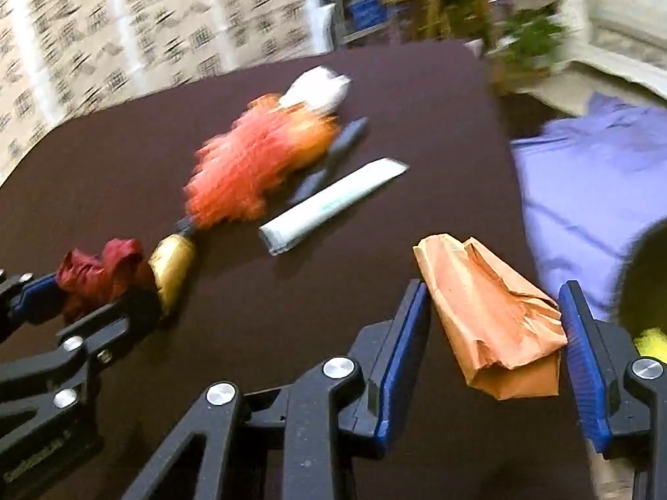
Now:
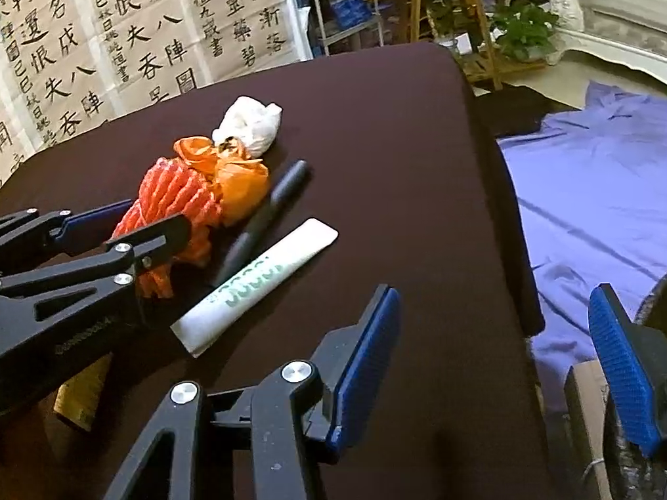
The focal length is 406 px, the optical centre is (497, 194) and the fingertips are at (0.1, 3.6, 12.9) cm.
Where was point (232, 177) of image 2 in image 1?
[306, 129]
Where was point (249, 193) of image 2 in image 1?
[319, 142]
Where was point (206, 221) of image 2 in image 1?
[283, 161]
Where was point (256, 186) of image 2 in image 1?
[324, 138]
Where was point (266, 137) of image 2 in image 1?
[335, 100]
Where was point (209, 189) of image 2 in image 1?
[287, 137]
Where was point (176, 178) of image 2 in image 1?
[263, 125]
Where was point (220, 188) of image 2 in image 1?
[296, 137]
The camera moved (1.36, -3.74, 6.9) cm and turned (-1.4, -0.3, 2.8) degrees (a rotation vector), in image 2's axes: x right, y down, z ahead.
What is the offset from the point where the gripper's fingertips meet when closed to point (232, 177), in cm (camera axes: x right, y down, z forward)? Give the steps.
Match in image 1: (306, 129)
Lens distortion: too large to triangulate
Depth by eye ≈ 17.6 cm
Right of the camera ≈ -13.6 cm
Down from the camera ≈ -0.9 cm
Offset = (right, down, depth) − fingertips = (-13.6, -0.9, 17.6) − (0.1, 3.6, 12.9) = (-13.7, -4.5, 4.7) cm
Between the fingers? no
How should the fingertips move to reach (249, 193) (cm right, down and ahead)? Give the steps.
Match in image 1: (319, 142)
Lens distortion: too large to triangulate
Depth by eye ≈ 18.2 cm
Right of the camera ≈ -12.8 cm
Down from the camera ≈ -0.1 cm
Offset = (right, down, depth) − fingertips = (-12.8, -0.1, 18.2) − (0.1, 3.6, 12.9) = (-12.9, -3.7, 5.3) cm
Between the fingers? no
